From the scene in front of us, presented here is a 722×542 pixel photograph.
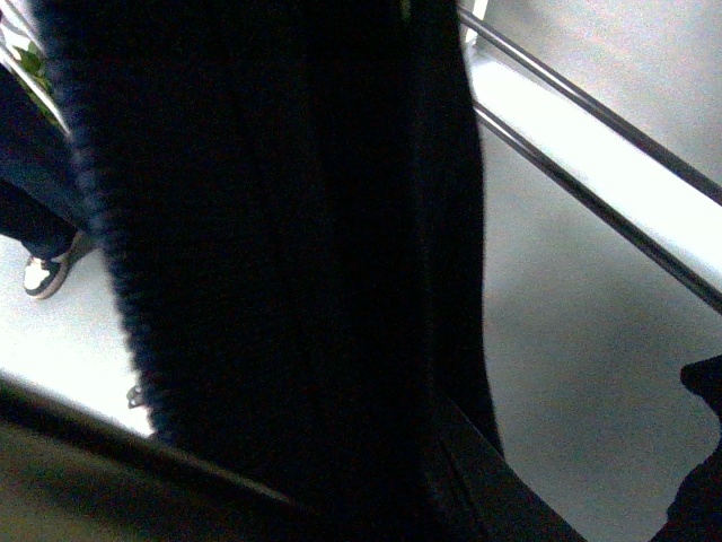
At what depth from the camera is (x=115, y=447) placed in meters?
0.069

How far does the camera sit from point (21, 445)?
6.0 centimetres

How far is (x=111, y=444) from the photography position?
0.069 meters

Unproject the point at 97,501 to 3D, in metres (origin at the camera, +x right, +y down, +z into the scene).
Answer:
(-0.038, 0.033, 0.065)

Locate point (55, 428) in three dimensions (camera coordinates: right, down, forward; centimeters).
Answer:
(-4.4, 2.2, 6.4)

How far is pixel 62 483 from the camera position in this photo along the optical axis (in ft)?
0.206

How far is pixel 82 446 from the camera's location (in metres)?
0.066

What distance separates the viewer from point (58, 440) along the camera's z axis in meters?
0.064

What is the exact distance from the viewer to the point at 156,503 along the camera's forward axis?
7.0 centimetres

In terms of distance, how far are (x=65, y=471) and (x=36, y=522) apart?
0.022 metres

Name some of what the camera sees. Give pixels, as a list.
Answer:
- shirt (282,261)

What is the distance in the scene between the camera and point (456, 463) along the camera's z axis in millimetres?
66

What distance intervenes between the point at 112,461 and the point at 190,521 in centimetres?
1.6
